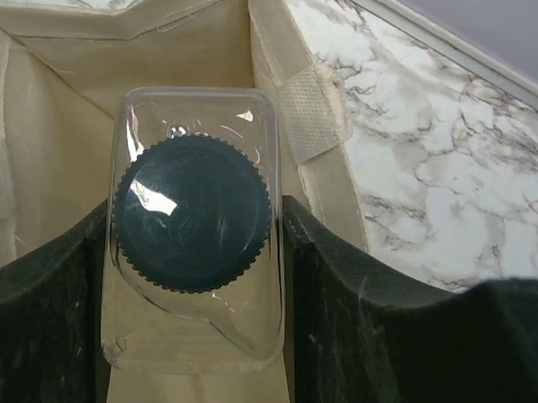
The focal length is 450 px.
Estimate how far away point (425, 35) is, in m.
0.542
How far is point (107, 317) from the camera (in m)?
0.108
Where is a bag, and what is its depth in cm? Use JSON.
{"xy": [45, 74], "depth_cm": 24.4}
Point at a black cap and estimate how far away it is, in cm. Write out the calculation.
Pixel: (191, 206)
Edges: (153, 281), (230, 145)
Size in pixels = √((230 − 153)² + (281 − 145)²) = 156 px
Actual size ≈ 3.4 cm
Distance from the camera = focal length × actual size ÷ size in pixels = 450 × 3.4 ÷ 156 = 9.8 cm
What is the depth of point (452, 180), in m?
0.501
